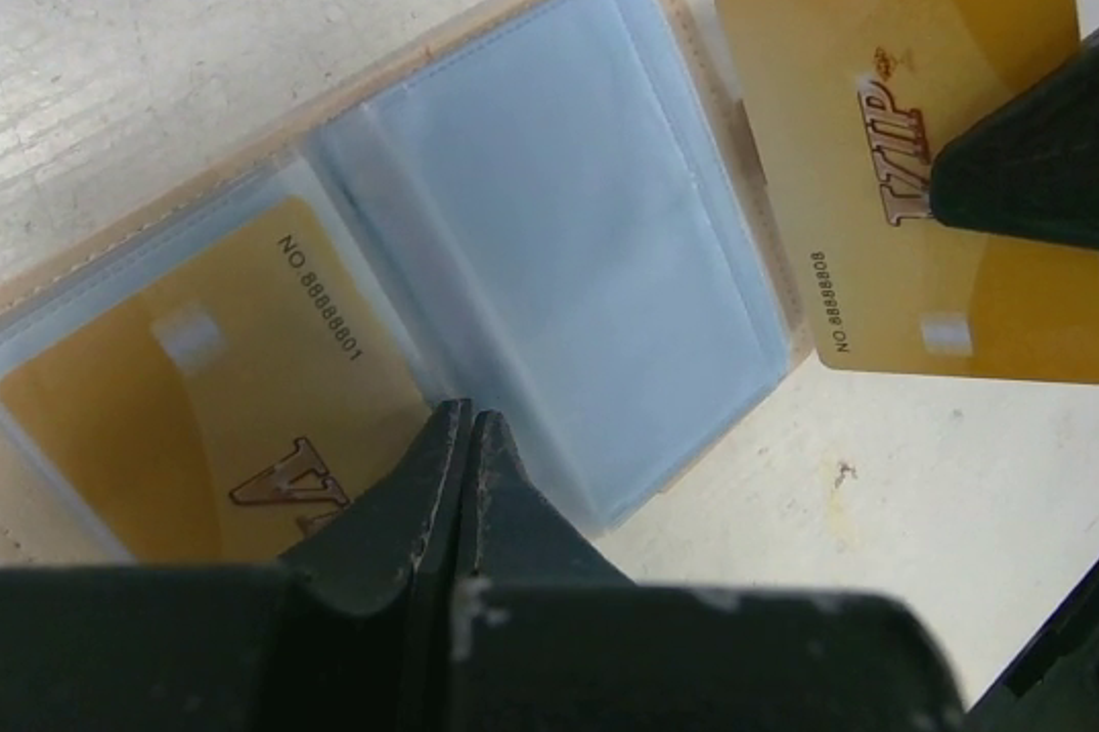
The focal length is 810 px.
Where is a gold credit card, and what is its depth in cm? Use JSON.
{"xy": [242, 397], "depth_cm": 12.9}
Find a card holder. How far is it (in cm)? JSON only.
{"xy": [547, 248], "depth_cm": 15.4}
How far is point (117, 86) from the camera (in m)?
0.124
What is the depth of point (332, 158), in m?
0.135
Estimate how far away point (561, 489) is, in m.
0.161
